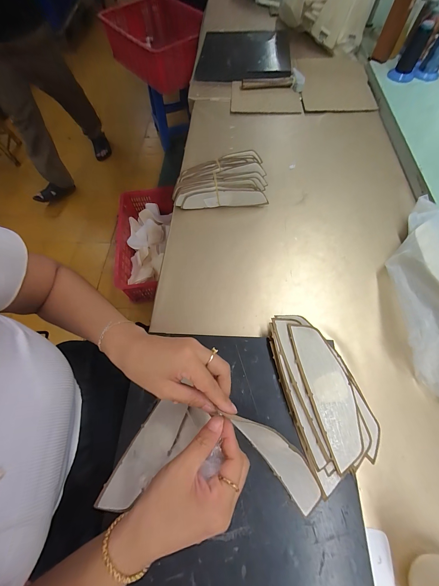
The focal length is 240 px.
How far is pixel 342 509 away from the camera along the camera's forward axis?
0.289 meters

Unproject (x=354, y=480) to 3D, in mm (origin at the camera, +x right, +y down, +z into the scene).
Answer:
(163, 224, 295)

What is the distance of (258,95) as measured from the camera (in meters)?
0.671

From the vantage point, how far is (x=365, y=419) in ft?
1.001

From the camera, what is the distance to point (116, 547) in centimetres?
20.2

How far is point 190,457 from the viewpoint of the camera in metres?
0.225

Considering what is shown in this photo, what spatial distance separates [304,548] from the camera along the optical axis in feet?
0.908

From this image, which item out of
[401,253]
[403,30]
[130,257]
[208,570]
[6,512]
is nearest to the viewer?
[6,512]

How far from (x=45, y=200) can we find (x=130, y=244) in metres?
0.672

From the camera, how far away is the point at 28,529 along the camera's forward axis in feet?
0.675

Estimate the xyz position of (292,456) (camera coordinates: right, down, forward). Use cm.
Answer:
(8.2, 18.1, 27.4)

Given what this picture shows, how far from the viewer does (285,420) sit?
32.9 centimetres

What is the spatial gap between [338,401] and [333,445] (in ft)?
0.168

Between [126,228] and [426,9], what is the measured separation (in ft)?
4.512

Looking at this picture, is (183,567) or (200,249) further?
(200,249)

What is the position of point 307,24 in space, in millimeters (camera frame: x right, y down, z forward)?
(296, -901, 750)

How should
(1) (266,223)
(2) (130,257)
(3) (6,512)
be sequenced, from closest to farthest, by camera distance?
(3) (6,512)
(1) (266,223)
(2) (130,257)

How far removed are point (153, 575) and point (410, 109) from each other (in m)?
1.195

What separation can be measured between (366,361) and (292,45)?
3.386ft

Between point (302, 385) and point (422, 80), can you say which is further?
point (422, 80)

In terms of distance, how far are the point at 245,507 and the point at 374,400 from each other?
22.6 centimetres

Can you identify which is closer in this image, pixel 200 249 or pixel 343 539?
pixel 343 539

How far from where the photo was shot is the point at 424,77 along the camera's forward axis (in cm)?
64.1
